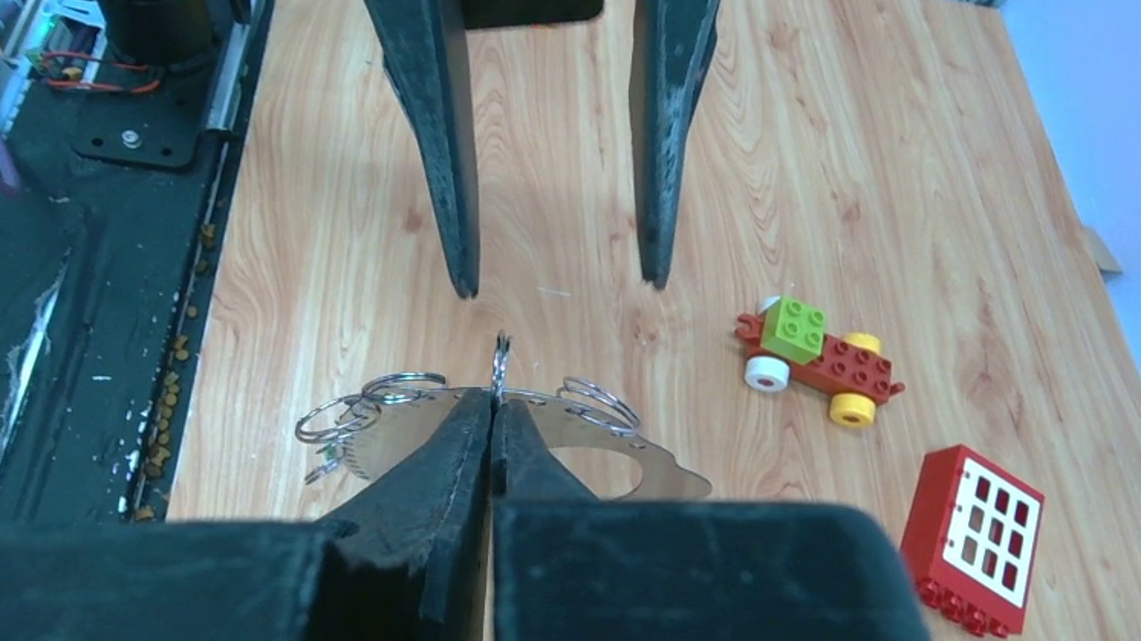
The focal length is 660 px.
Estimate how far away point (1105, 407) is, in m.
0.506
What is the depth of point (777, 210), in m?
0.512
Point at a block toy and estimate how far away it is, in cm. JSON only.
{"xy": [975, 507], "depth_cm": 40.7}
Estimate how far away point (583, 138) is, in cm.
49.7
